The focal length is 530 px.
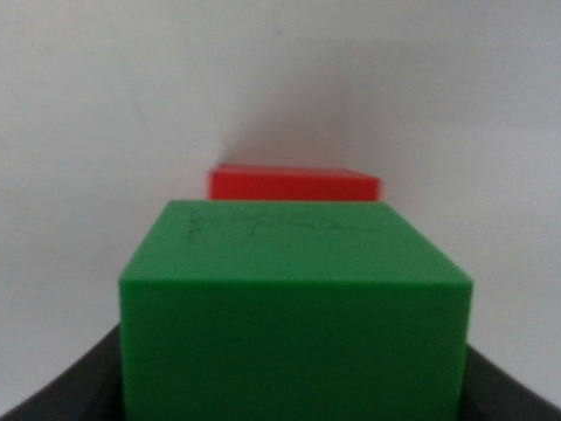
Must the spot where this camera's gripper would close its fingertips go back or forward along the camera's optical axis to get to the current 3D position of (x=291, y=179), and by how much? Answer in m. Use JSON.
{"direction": "forward", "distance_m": 0.054}

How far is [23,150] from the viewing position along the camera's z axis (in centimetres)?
18.7

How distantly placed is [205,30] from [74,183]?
73mm

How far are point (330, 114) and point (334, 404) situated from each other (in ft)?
0.440

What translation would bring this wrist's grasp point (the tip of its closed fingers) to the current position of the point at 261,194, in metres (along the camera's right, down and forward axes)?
(-0.004, -0.038, 0.050)

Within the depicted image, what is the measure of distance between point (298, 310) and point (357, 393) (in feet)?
0.055

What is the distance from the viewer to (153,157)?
0.192m

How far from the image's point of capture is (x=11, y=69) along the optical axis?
0.184 meters

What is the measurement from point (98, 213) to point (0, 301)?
0.164ft

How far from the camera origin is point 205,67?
7.54 inches

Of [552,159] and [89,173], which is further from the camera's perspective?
[552,159]

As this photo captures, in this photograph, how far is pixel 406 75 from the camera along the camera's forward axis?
7.93 inches

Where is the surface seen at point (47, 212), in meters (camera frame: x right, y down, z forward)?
(-0.087, 0.001, 0.191)

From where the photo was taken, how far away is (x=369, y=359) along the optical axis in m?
0.082

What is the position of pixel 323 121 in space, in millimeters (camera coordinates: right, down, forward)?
(16, -33, 199)

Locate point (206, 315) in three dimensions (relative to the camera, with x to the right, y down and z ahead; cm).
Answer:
(-1.1, 1.5, 7.7)

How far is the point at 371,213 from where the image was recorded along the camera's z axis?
4.90 inches

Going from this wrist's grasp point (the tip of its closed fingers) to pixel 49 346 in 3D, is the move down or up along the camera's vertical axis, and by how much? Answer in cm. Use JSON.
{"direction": "down", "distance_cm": 1.9}

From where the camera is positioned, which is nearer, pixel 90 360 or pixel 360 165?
pixel 90 360

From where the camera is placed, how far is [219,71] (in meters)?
0.192

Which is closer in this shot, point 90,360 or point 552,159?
point 90,360

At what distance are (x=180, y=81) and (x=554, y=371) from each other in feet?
0.608

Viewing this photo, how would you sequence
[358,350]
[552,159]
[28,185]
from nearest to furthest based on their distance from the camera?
[358,350], [28,185], [552,159]

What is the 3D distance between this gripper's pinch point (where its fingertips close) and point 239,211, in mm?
34

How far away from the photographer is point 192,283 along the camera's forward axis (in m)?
0.076

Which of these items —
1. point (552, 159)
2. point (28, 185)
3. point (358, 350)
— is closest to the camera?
point (358, 350)
